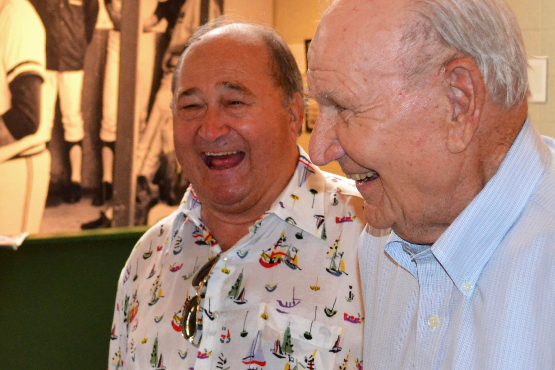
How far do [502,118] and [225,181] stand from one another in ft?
2.81

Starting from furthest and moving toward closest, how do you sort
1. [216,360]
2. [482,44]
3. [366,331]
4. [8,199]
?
[8,199] > [216,360] > [366,331] > [482,44]

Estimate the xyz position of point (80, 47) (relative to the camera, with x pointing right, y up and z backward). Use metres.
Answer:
(-1.39, 0.97, -7.95)

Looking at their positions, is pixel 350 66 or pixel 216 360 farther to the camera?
pixel 216 360

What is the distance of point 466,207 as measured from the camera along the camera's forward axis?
1467 millimetres

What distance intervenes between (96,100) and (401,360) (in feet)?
21.9

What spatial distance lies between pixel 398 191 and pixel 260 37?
2.94ft

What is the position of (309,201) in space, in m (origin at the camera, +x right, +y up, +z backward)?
(0.06, -0.03, -2.22)

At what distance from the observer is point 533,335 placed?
1.40 m

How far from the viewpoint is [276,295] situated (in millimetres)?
2119

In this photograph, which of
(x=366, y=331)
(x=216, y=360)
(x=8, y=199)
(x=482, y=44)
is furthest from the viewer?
(x=8, y=199)

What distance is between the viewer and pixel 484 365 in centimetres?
143

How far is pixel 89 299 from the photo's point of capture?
15.7ft

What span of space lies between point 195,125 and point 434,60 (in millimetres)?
902

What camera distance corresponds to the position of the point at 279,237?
7.18ft

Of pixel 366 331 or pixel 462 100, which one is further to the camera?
pixel 366 331

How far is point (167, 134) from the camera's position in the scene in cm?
850

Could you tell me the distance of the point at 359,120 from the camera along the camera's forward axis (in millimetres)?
1471

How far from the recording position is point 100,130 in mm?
8103

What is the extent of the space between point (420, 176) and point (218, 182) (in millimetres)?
825

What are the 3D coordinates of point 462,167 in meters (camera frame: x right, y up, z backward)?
(0.23, 0.02, -1.47)

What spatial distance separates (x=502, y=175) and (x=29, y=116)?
6.55 m

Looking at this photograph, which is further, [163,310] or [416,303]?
[163,310]
